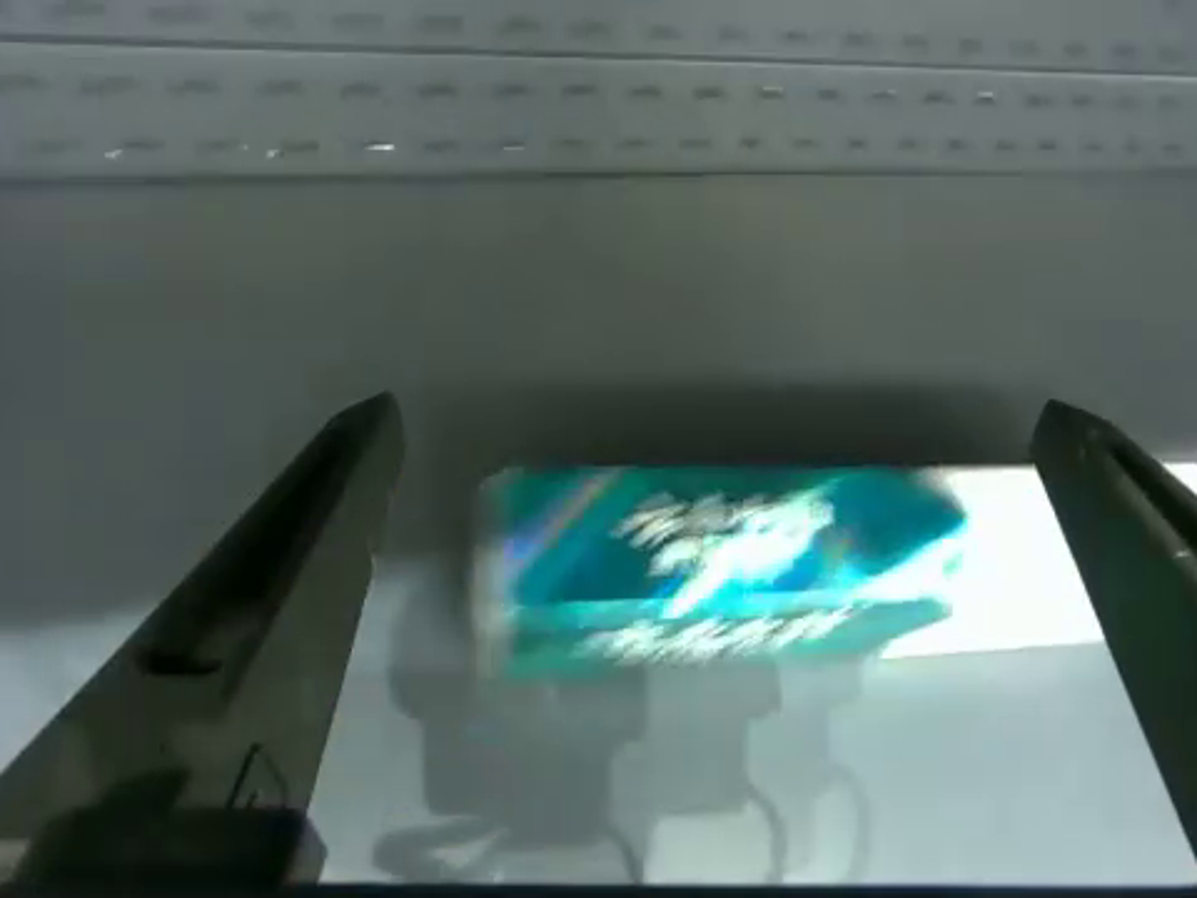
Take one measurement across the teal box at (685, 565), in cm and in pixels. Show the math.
Actual span ≈ 12.1 cm
Edges: (476, 572), (960, 557)
Span in the image = √((960 - 476)² + (572 - 557)²) = 484 px
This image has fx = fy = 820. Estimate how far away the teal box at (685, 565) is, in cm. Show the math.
Depth = focal length · actual span / span in the image = 820 · 12.1 / 484 = 20.5 cm
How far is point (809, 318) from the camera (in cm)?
31.9
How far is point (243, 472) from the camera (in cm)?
25.2
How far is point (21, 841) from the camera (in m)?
0.065
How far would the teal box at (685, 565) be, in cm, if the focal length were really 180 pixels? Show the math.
Depth = focal length · actual span / span in the image = 180 · 12.1 / 484 = 4.5 cm
